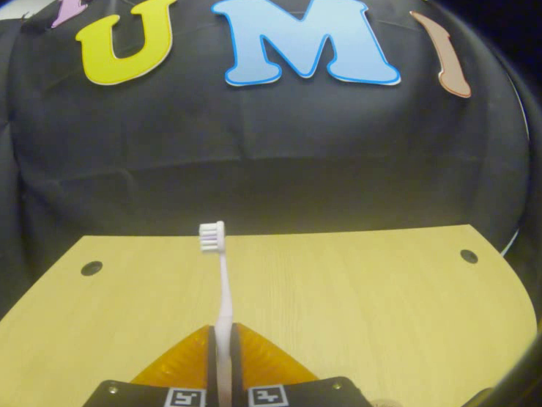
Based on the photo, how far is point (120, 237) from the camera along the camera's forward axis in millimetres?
543

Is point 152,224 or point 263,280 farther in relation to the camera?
point 152,224

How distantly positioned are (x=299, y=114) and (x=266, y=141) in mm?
92

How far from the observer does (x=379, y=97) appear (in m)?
0.413

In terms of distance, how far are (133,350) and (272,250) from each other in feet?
1.126

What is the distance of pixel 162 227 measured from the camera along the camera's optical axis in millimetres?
591

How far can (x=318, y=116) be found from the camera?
0.454 m

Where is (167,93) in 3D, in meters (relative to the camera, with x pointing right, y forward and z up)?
(-0.205, 0.451, 0.288)

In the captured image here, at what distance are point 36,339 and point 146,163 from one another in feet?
1.629

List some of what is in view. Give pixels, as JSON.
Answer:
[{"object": "toothbrush", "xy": [224, 301]}]

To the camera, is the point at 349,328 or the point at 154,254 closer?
the point at 349,328

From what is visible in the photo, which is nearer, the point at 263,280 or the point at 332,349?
the point at 332,349

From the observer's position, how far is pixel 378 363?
21.6cm

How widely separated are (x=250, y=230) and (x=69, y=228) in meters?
0.628

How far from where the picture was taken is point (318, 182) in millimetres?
513

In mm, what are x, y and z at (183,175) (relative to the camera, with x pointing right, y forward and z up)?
(-196, 530, 78)

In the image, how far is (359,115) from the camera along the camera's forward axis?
1.443ft

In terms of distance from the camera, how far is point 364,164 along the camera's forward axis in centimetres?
48.8
